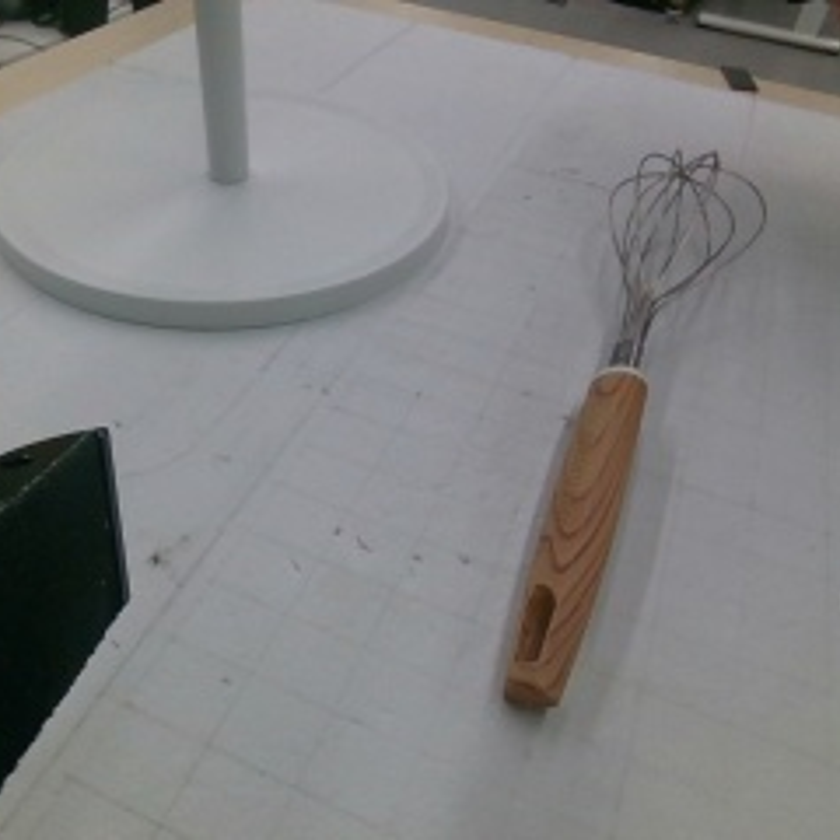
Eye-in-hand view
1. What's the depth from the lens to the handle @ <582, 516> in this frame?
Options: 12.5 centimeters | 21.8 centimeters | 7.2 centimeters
21.8 centimeters
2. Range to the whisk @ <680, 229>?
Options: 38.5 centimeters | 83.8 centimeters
38.5 centimeters
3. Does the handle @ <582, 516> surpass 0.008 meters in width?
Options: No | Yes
Yes
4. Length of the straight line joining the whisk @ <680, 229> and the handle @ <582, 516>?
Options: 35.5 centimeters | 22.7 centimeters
22.7 centimeters
